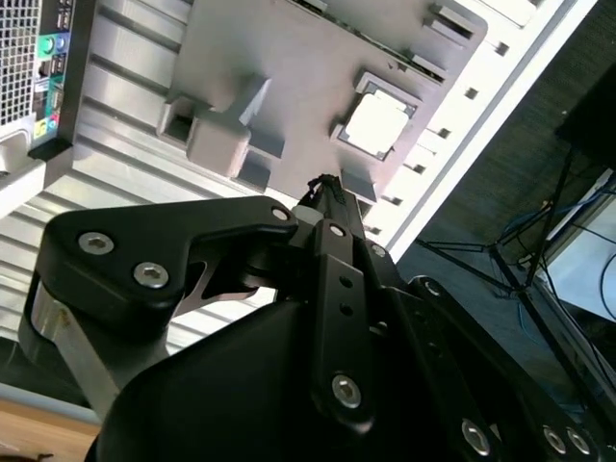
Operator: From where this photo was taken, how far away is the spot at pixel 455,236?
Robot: ~55.2 inches.
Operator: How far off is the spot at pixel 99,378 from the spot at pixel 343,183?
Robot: ~11.5 inches.
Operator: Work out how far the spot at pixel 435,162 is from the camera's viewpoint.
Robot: ~14.3 inches.
